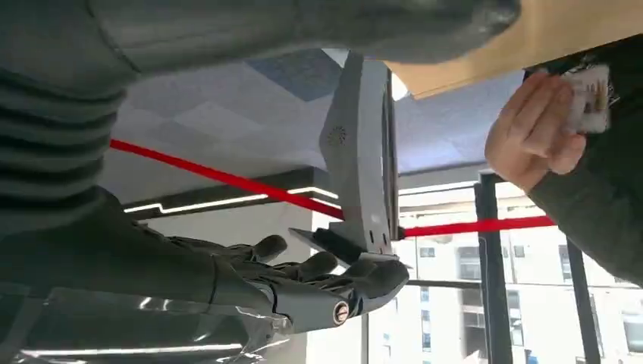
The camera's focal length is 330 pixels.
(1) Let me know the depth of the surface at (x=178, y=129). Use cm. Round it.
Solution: 254 cm
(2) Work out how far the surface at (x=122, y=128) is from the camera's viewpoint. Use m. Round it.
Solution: 2.57 m
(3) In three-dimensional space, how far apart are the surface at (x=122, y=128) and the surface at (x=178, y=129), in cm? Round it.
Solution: 46 cm
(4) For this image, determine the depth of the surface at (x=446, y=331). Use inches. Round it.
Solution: 124 in
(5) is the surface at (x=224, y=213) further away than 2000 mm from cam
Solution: yes
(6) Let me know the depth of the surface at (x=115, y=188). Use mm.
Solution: 4461 mm
